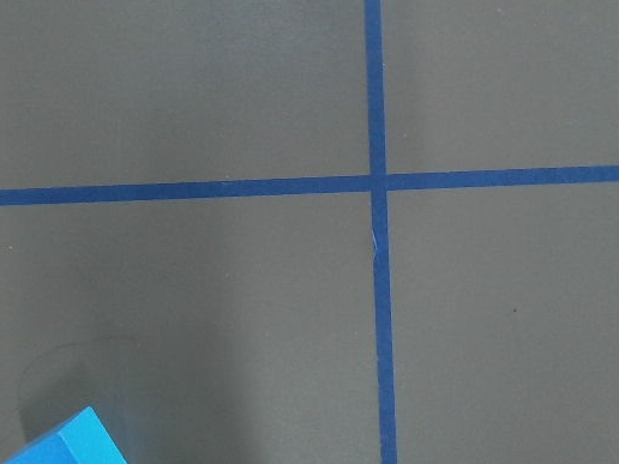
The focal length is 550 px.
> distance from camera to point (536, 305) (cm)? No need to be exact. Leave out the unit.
36
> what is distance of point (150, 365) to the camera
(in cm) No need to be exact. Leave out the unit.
35
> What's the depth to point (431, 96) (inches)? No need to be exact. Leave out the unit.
14
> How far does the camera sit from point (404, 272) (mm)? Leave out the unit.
358
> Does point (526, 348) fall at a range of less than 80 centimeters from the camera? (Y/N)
Y
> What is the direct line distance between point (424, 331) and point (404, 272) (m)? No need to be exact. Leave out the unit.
0.04
